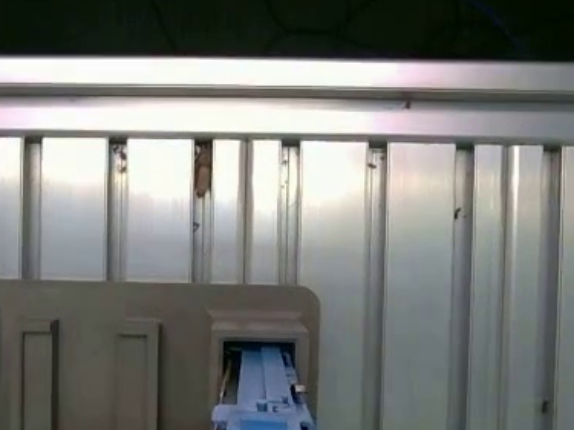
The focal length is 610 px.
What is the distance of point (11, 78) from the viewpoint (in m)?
0.274

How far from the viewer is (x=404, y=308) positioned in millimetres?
286

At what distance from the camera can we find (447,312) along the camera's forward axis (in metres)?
0.288

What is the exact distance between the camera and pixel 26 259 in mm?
274

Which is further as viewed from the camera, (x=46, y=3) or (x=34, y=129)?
(x=46, y=3)

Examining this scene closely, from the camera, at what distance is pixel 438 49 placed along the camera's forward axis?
1.155 meters

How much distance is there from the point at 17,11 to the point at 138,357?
1037mm

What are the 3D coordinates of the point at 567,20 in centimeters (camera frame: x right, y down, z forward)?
(50.2, -34.9, 117.4)

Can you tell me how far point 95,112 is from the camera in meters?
0.278

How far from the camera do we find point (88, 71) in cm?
27.7

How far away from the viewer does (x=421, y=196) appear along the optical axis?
0.289 metres

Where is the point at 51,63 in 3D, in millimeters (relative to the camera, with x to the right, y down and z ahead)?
(-109, -70, 276)

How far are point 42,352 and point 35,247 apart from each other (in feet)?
0.167

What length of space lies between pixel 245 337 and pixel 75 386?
0.088 metres

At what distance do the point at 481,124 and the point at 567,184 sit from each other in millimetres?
48

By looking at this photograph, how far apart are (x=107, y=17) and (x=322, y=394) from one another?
3.274ft

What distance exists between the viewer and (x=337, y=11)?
113.9cm

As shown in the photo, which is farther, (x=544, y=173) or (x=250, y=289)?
(x=544, y=173)

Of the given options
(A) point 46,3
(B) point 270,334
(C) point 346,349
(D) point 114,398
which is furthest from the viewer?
(A) point 46,3

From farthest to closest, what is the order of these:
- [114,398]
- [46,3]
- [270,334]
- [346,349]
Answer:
1. [46,3]
2. [346,349]
3. [114,398]
4. [270,334]

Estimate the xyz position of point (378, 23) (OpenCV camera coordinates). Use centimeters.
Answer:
(16.3, -34.5, 114.5)

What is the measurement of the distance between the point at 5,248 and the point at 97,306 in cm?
5.3

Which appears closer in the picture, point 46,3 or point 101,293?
point 101,293
